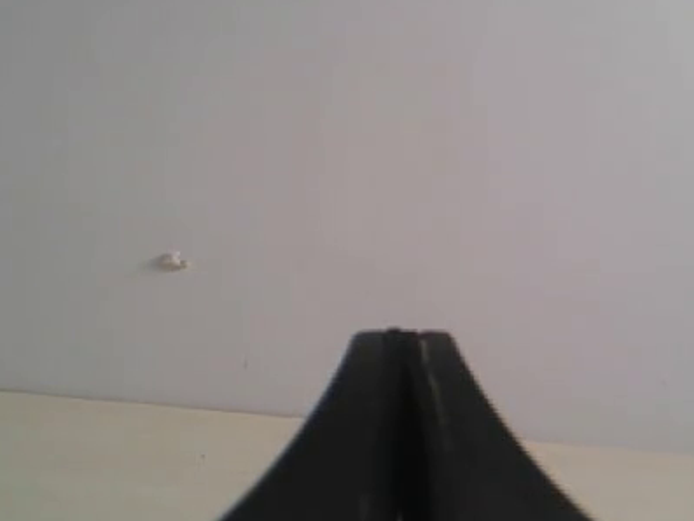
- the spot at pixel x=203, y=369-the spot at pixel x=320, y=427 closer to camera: spot at pixel x=320, y=427
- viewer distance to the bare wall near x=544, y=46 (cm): 69.5
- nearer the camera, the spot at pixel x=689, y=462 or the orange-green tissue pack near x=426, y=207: Orange-green tissue pack not visible.
